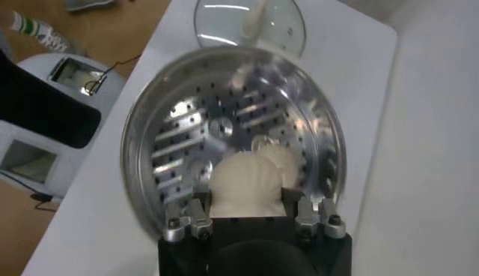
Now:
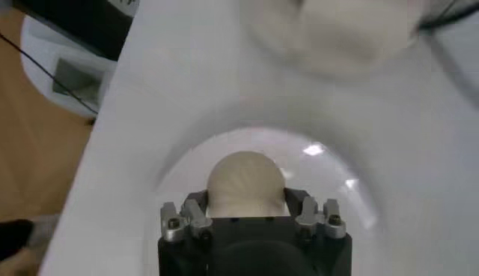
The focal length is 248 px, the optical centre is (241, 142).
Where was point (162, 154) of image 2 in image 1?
out of view
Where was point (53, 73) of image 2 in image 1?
[3, 155]
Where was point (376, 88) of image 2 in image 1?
hidden
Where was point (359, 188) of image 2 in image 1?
out of view
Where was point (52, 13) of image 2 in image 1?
[12, 116]
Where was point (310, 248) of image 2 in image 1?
on the gripper
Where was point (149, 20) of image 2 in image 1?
[85, 182]
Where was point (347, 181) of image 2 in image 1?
out of view
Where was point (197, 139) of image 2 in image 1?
out of view
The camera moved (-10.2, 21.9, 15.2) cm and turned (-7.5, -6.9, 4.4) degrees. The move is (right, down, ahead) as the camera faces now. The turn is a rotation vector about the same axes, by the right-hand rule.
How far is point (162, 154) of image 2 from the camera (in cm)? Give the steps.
In image 1: out of view, so can't triangulate
Depth by eye ≈ 35.6 cm
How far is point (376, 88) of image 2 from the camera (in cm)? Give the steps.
In image 1: hidden, so can't triangulate
Depth by eye ≈ 37.7 cm
